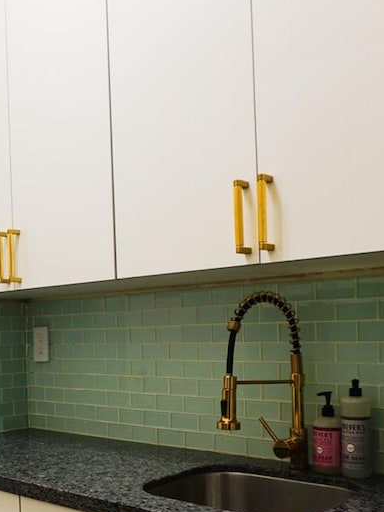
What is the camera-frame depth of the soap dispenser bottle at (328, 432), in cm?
153.3
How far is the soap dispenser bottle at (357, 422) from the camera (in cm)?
148.4
